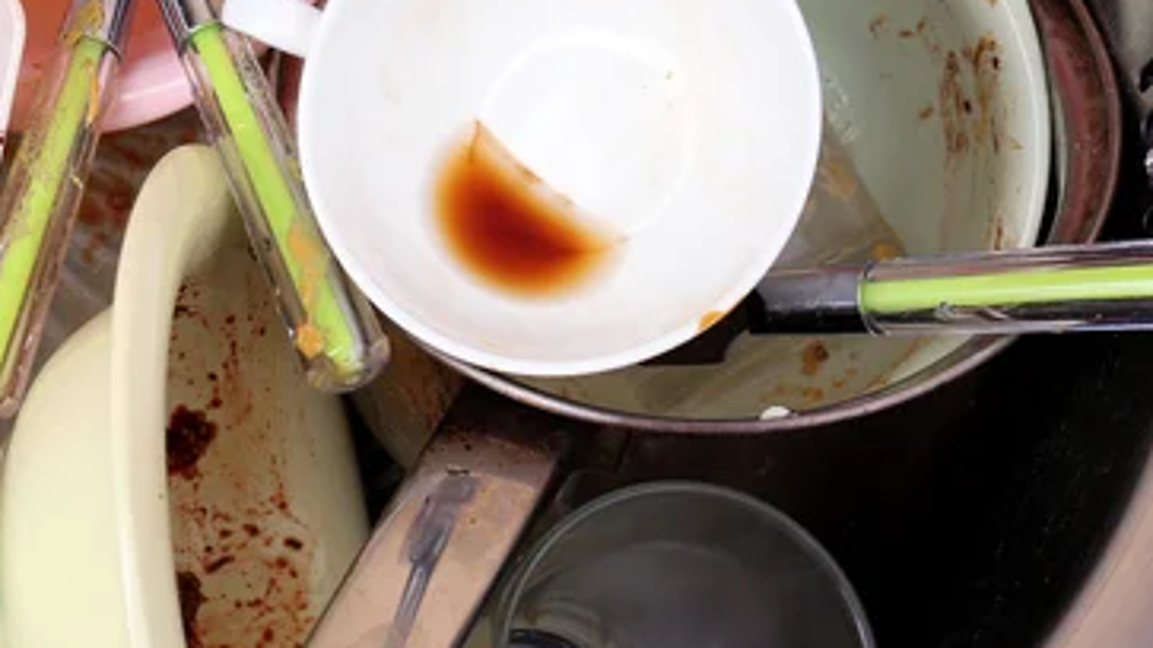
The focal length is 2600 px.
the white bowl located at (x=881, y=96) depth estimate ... 66.4 centimetres
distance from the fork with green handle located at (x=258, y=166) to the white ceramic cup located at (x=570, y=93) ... 8.7 centimetres
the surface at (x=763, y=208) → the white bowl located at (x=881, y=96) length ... 8.7 centimetres
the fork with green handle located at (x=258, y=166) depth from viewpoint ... 60.1 centimetres
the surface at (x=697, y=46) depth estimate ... 62.4 centimetres
